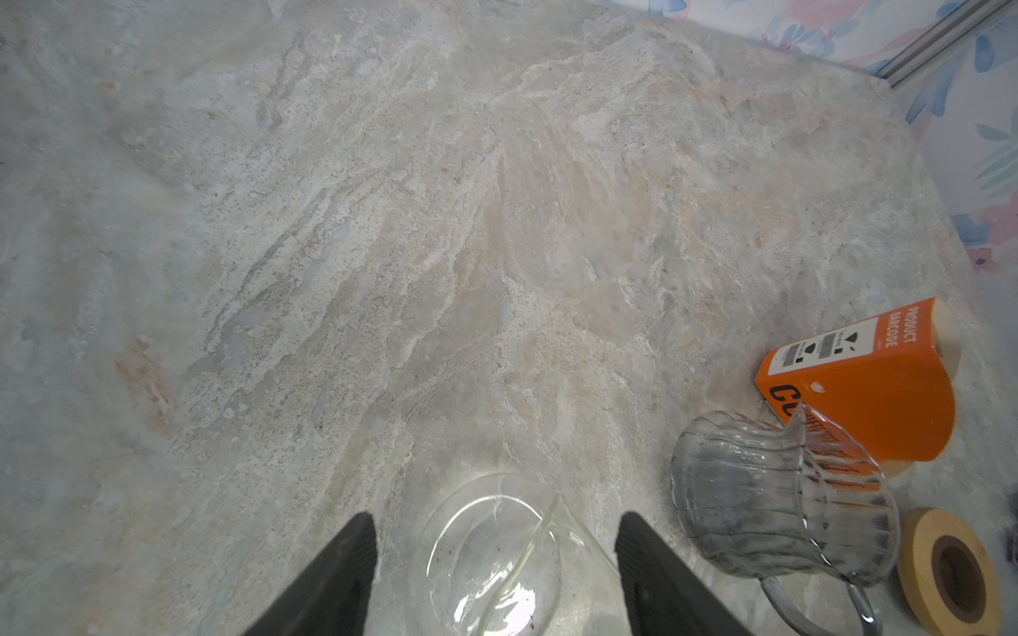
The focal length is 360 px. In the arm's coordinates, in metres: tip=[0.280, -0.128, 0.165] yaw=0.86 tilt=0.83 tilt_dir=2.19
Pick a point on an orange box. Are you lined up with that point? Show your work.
Orange box: pixel (875, 369)
Where the gripper would land, going straight down: (438, 487)
Offset right in the picture ≈ 0.295 m
Offset up in the picture ≈ 0.070 m
Picture right, in the arm's axes = (cos(yaw), sin(yaw)) = (cos(0.86), sin(0.86)) = (0.652, 0.758)
Picture up, in the arm's axes = (-sin(yaw), cos(yaw)) = (-0.758, 0.652)
Move = offset right × picture right + offset up × picture up = 0.295 × (0.652, 0.758) + 0.070 × (-0.758, 0.652) = (0.139, 0.269) m
Goal = tip + move = (0.280, -0.128) + (0.139, 0.269) = (0.419, 0.141) m
Length of the move = √(0.139² + 0.269²) = 0.303 m
Lined up (within 0.02 m)? 0.303 ≥ 0.02, so no
